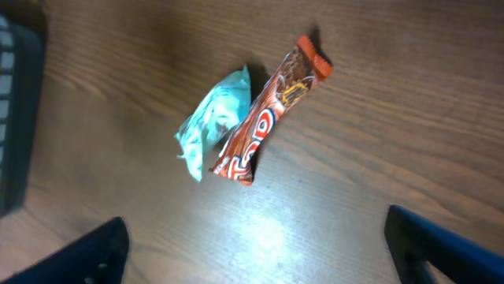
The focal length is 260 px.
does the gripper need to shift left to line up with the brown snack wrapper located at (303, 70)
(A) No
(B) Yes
A

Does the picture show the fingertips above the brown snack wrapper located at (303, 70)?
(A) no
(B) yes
A

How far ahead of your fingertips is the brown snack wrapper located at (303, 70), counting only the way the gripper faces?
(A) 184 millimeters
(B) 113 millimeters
A

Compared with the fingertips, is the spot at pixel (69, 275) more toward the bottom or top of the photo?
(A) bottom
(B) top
A

